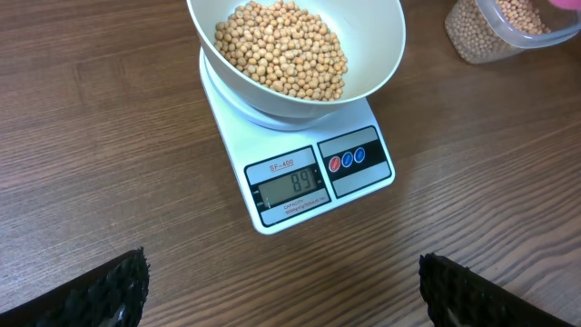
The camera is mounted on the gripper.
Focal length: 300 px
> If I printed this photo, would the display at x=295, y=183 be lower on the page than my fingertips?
no
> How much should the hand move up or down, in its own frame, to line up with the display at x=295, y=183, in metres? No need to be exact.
down: 0.06 m
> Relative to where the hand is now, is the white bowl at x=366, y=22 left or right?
right
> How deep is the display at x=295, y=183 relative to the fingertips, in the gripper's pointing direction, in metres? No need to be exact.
~0.16 m
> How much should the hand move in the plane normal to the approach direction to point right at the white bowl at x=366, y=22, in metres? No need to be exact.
right: 0.07 m, then up: 0.07 m
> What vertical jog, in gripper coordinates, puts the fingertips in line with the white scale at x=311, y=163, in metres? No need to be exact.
down: 0.05 m
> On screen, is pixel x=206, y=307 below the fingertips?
yes
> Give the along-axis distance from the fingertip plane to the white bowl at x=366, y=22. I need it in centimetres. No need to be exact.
~22 cm
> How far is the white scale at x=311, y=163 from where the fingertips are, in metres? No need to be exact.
~0.18 m
